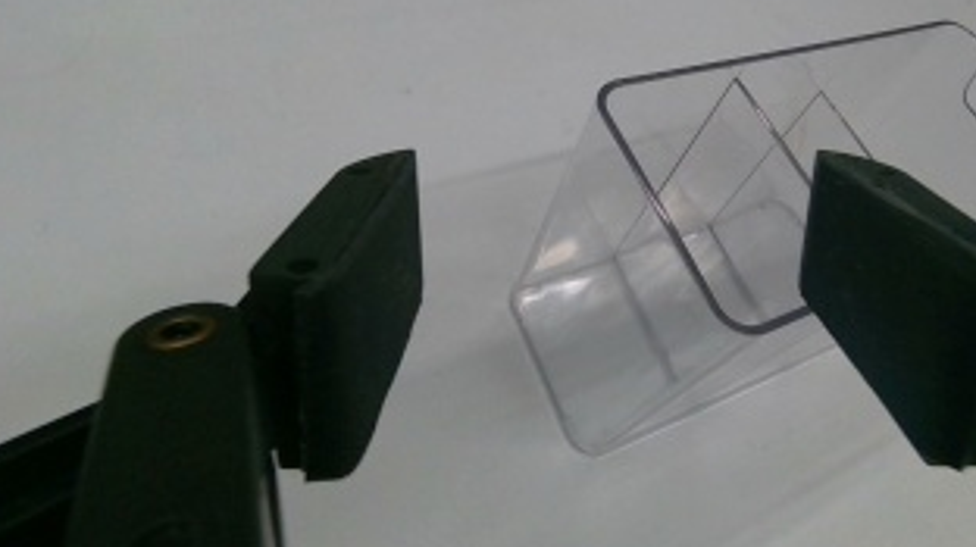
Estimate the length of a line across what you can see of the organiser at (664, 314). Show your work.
True size: about 15.4 cm
Edges: (513, 312), (967, 101)
Size in pixels = sqrt((967 - 513)^2 + (312 - 101)^2) = 501 px
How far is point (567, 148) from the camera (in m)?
0.268
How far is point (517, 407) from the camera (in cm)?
20.8
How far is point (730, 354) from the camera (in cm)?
12.9
